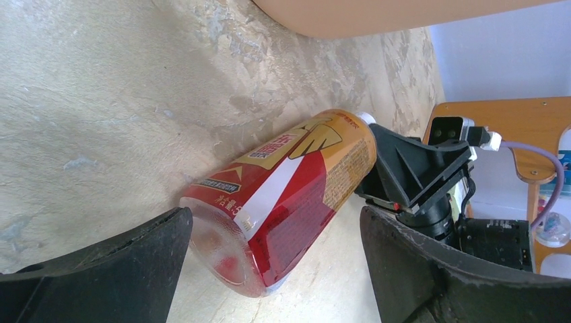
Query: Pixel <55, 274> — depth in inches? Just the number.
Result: 2.6
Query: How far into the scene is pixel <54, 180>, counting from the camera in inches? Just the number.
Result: 5.2
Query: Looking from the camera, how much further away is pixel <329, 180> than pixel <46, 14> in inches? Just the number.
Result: 2.2
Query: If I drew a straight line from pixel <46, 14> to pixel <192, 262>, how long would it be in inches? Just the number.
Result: 5.9
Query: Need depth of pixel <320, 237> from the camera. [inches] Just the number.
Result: 11.7
